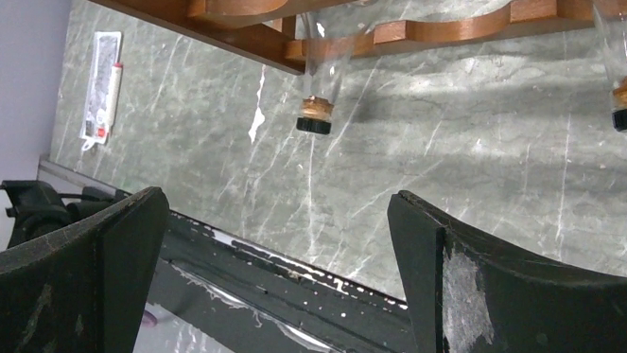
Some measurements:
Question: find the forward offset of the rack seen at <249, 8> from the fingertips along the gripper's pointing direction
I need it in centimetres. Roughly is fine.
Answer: The approach-axis offset between the TCP and the rack seen at <249, 8> is 16 centimetres.

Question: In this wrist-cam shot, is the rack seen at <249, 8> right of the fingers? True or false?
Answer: False

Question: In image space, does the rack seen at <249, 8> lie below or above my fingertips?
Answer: The rack seen at <249, 8> appears above the fingertips in the photo.

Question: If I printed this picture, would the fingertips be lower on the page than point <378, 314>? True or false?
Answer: False.

